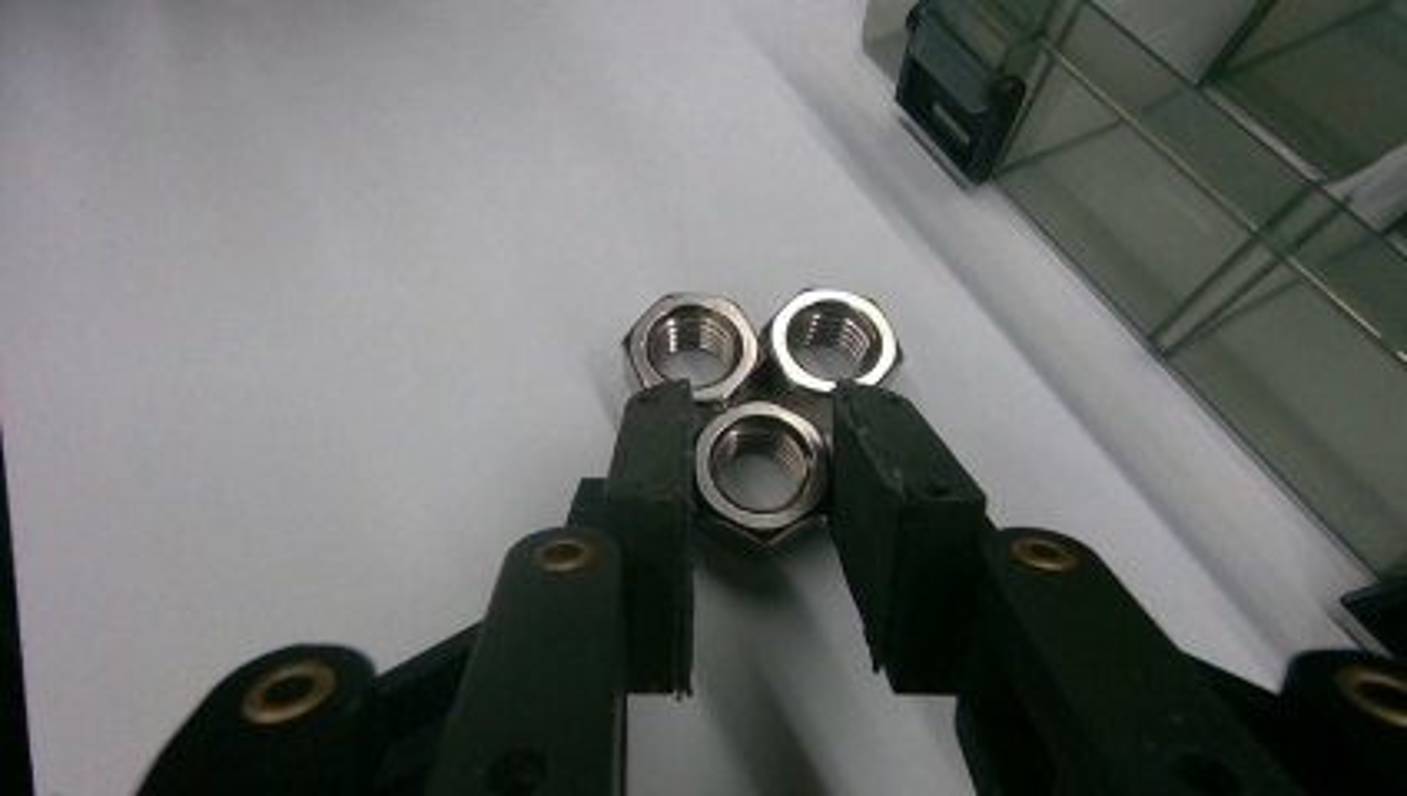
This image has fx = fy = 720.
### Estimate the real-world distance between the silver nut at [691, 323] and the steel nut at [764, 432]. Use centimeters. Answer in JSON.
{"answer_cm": 2.0}

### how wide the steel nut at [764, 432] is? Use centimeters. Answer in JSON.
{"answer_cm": 1.6}

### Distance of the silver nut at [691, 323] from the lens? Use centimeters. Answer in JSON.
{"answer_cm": 10.5}

